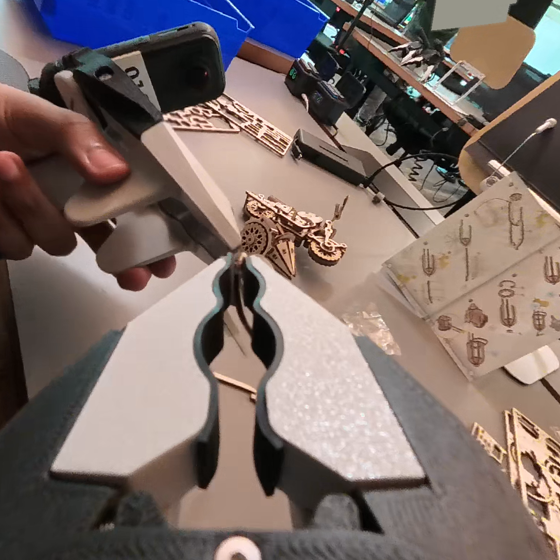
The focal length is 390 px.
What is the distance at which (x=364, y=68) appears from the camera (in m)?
2.272

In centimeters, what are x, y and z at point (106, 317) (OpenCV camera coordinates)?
(-12.3, 2.6, 26.1)

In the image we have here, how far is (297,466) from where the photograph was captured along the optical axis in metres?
0.069

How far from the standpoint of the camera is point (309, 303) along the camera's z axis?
0.351 feet

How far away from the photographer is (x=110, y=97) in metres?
0.172

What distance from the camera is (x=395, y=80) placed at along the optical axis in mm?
2166

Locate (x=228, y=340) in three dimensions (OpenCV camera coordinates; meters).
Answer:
(-0.043, 0.048, 0.307)

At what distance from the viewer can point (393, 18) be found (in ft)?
8.947

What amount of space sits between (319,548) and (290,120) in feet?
2.516

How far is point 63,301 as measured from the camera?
25.1cm

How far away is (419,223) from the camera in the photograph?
71.3 centimetres

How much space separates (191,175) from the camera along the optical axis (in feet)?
0.525

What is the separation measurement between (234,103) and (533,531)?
2.215ft

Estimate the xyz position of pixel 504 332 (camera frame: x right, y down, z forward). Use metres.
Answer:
(0.239, 0.058, 0.452)
